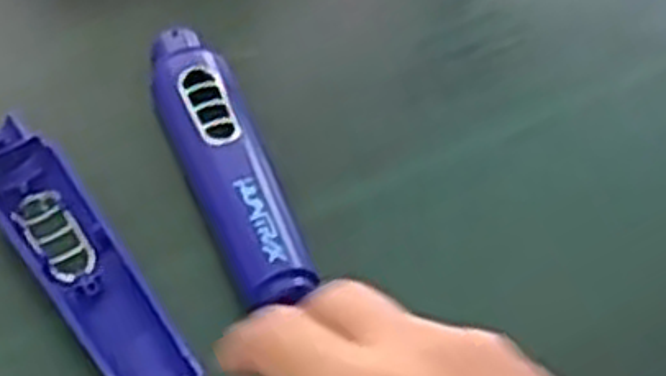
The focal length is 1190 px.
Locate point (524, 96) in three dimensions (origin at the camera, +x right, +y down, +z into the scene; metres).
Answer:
(0.091, -0.044, 0.578)

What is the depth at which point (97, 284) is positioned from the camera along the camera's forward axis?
0.49m

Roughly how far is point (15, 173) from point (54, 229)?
0.03 m

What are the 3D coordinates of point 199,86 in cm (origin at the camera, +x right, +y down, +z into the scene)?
(-6.2, -4.7, 54.4)

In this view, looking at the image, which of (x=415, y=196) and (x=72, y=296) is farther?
(x=415, y=196)

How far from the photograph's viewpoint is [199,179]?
1.720 ft

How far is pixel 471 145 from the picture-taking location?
57.2 centimetres

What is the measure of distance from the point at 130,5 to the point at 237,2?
0.186ft

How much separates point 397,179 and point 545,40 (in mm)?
103

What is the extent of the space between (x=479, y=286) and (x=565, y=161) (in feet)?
0.23

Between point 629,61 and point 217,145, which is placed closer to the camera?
point 217,145

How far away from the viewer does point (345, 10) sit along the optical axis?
623 mm

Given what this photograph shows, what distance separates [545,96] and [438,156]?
5.9cm

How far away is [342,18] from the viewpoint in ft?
2.04

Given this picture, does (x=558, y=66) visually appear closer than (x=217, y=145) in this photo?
No

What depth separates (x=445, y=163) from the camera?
57.0 cm

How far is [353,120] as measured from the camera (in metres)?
0.59

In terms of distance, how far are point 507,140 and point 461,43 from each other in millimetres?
59

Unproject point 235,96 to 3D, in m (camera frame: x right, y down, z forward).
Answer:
(-0.045, -0.042, 0.545)

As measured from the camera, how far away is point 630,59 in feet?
1.94

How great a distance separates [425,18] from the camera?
2.007 ft
